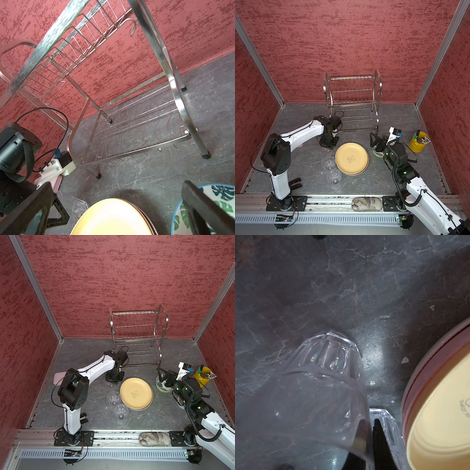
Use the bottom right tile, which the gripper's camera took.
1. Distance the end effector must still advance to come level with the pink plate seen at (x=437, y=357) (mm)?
24
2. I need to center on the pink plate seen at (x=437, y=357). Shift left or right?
right
